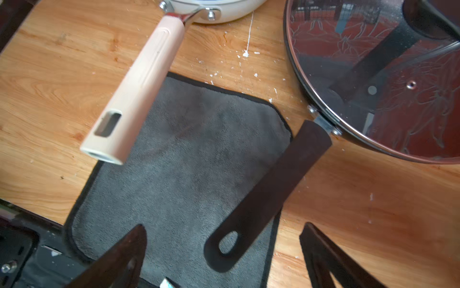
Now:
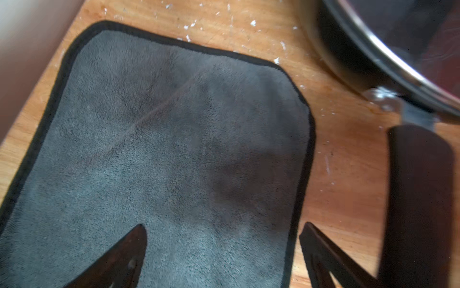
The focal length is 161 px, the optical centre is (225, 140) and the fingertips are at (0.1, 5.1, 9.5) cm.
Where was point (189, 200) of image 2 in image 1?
[206, 189]
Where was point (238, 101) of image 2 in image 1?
[242, 125]
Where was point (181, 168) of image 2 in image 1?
[201, 167]
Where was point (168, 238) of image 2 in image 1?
[190, 214]
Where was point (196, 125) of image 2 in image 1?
[214, 139]
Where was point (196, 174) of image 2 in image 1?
[212, 172]
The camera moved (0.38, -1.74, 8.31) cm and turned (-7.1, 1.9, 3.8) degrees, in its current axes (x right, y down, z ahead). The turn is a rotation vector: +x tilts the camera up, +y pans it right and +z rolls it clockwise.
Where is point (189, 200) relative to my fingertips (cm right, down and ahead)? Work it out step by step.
Same point in image 1: (206, 189)
Lens distortion: small
Without the rotation = (206, 189) rotated by (7.1, -1.9, -3.8) degrees = (204, 169)
Shift in y = 169 − 200 = -31 px
Pixels from centre = 169 − 140 = 29 px
Depth = (focal length × move down − pixels from centre × move ahead) ÷ shift = (161 × (-1.74) − 29 × 8.31) ÷ (-31) = (-280.14 − 240.99) ÷ (-31) = -521.13 ÷ (-31) = 16.8 cm
Right of the camera ≈ -3.7 cm
Down from the camera ≈ 5.8 cm
Offset = (right, down, depth) − fingertips = (-3.7, 5.8, 16.8) − (0.1, 5.1, 9.5) = (-3.8, 0.7, 7.3) cm
Is that point where the fingertips would close? no
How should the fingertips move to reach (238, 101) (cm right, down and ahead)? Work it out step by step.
Same point in image 1: (242, 125)
Lens distortion: small
Without the rotation = (242, 125) rotated by (7.1, -1.9, -3.8) degrees = (235, 104)
Shift in x = 235 − 238 = -3 px, too small to triangulate
Estimated depth ≈ 18.0 cm
Right of the camera ≈ 1.5 cm
Down from the camera ≈ -4.0 cm
Offset = (right, down, depth) − fingertips = (1.5, -4.0, 18.0) − (0.1, 5.1, 9.5) = (1.4, -9.1, 8.5) cm
Is that point where the fingertips would close? no
